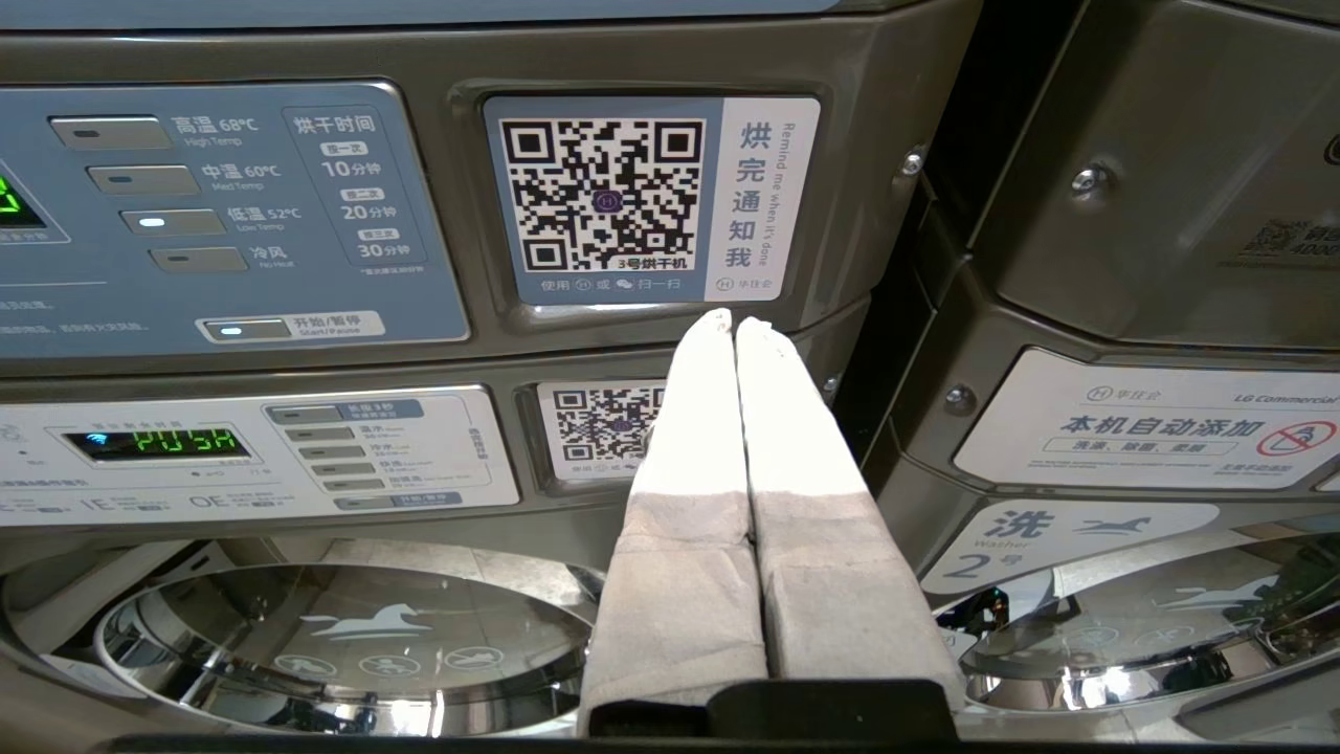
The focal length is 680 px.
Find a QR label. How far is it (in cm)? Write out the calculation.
Location: (602, 171)
Edge pixels: (511, 196), (699, 194)
Span in pixels = sqrt((699 - 511)^2 + (196 - 194)^2) = 188 px
Physical span ≈ 6.4 cm
Depth = focal length * physical span / span in pixels = 680 * 6.4 / 188 = 23.1 cm
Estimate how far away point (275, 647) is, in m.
0.59
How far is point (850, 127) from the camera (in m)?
0.23
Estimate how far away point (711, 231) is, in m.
0.25
